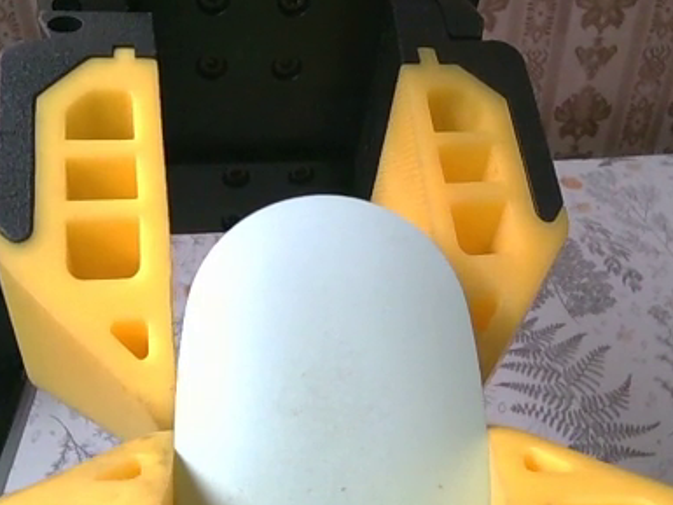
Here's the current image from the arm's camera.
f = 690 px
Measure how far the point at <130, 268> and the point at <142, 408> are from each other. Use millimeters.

23

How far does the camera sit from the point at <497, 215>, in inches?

4.6

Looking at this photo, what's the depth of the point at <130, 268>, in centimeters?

10.6

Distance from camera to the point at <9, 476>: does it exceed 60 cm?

no

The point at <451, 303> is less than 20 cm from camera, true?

yes

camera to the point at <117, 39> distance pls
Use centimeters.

11.7

